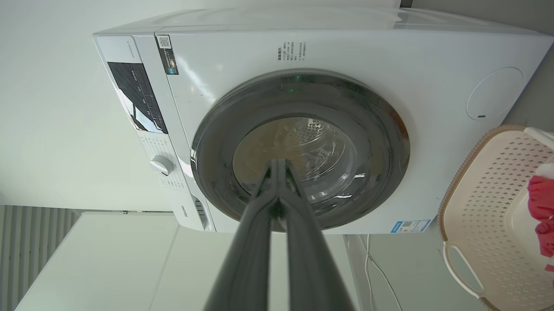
pixel x=391, y=86 range from camera	395mm
depth reading for pixel x=237, y=193	571mm
pixel x=159, y=259 minus pixel x=221, y=36 depth	1126mm
pixel x=342, y=123 depth value	425mm
pixel x=81, y=299 camera distance	1274mm
depth to pixel x=339, y=27	343mm
